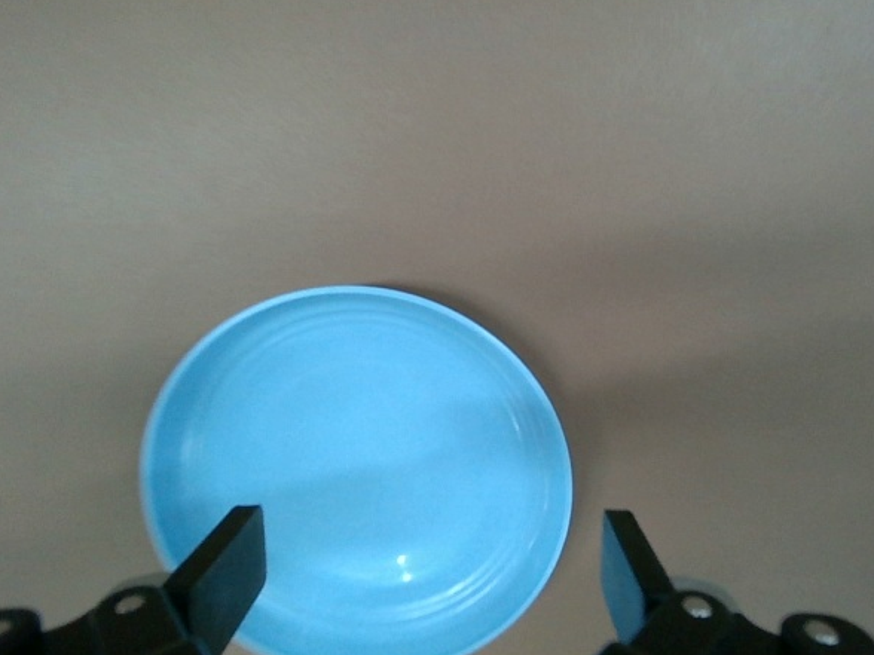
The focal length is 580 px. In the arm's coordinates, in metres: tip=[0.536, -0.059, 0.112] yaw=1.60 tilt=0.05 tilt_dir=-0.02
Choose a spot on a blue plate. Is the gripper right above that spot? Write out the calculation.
Blue plate: at (394, 441)
Where the gripper would land: (452, 398)
Offset right in the image: about -0.029 m
Offset up in the image: about -0.022 m
Image right, in the arm's axes = (cos(yaw), sin(yaw)) = (cos(1.60), sin(1.60)) = (-0.029, 1.000)
Image up, in the arm's axes = (-sin(yaw), cos(yaw)) = (-1.000, -0.029)
Move = offset right * image right + offset up * image up = -0.029 * (-0.029, 1.000) + (-0.022) * (-1.000, -0.029) = (0.023, -0.028) m
Target = tip + move = (0.536, -0.059) + (0.023, -0.028) = (0.559, -0.087) m
Length of the move = sqrt(0.023^2 + (-0.028)^2) = 0.036 m
Lined up (within 0.02 m)? 0.036 >= 0.02, so no
